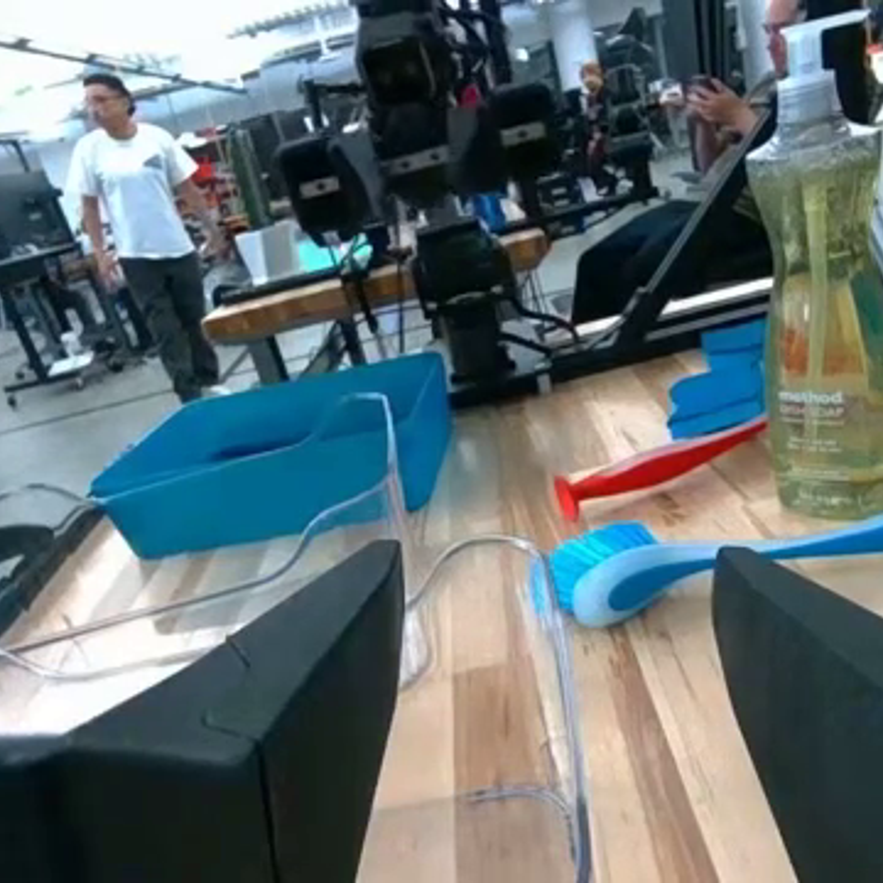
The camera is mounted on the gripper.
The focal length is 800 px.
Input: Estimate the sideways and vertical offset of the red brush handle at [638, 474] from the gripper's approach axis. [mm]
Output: 78 mm right and 139 mm down
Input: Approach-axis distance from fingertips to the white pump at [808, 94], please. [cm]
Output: 30.5 cm
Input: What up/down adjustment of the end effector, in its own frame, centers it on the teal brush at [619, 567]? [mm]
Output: 138 mm down
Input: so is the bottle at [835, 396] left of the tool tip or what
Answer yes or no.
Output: no
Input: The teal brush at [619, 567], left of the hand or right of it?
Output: right
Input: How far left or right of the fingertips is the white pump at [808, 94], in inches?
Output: 5.2 in right
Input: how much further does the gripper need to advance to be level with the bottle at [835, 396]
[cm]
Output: 30.0 cm
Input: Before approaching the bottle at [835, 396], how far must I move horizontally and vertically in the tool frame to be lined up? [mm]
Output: 162 mm right and 59 mm down
